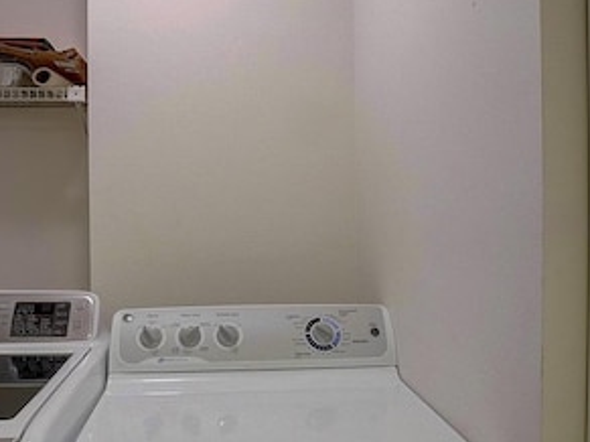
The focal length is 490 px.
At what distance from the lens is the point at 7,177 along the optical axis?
1.82 metres

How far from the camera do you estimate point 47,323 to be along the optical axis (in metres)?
1.38

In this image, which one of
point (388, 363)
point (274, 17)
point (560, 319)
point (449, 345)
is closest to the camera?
point (560, 319)

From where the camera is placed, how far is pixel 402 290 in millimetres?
1341

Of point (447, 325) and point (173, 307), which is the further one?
point (173, 307)

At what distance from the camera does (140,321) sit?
1.39m

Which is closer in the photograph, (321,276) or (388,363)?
(388,363)

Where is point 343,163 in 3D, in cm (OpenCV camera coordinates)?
(16, -20, 173)

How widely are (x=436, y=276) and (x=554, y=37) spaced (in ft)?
1.74

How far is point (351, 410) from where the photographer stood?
3.81ft

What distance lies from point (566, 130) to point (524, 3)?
8.4 inches

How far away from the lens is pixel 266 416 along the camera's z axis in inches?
43.9

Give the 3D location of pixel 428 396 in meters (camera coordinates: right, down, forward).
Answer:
(0.31, 0.42, 1.19)

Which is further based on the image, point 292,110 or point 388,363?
point 292,110

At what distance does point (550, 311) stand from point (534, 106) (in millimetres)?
314

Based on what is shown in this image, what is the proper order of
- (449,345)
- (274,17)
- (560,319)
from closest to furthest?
(560,319) < (449,345) < (274,17)

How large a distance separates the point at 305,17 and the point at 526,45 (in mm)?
1051

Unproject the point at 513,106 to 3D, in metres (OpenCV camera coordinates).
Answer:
(0.35, -0.19, 0.83)

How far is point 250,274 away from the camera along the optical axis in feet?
5.52

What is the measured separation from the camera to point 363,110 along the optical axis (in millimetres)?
1629

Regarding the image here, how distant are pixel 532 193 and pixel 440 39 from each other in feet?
1.47

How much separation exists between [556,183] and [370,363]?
80 cm

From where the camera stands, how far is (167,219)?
1.63 meters
